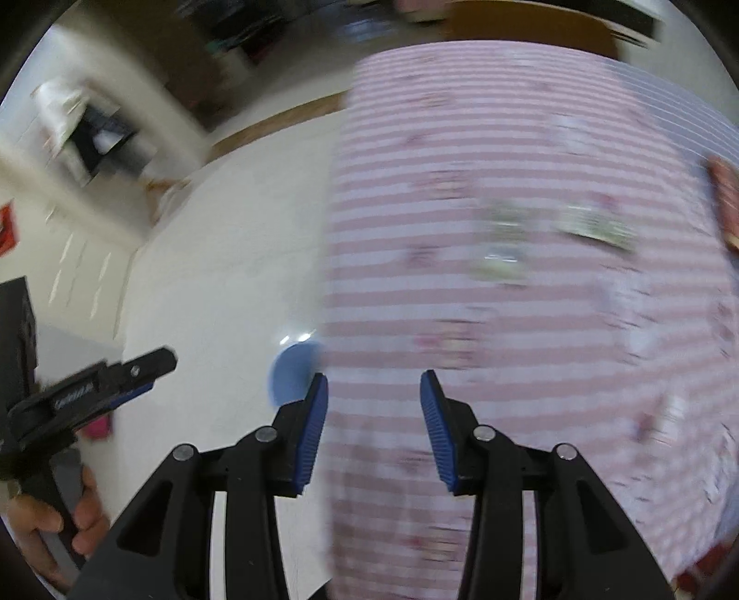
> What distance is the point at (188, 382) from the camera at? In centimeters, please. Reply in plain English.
The depth of the point at (188, 382) is 116.2 cm.
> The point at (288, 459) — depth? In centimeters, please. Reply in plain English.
The point at (288, 459) has a depth from the camera of 7.3 cm.
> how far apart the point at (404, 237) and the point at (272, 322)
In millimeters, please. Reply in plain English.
distance from the point at (404, 237) to the point at (272, 322) is roughly 975 mm
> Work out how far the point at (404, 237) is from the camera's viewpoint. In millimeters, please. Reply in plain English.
From the viewpoint of this photo, the point at (404, 237) is 243 mm away.
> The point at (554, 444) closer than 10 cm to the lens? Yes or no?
no
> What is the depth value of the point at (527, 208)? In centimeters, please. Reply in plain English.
Looking through the camera, the point at (527, 208) is about 21.8 cm away.
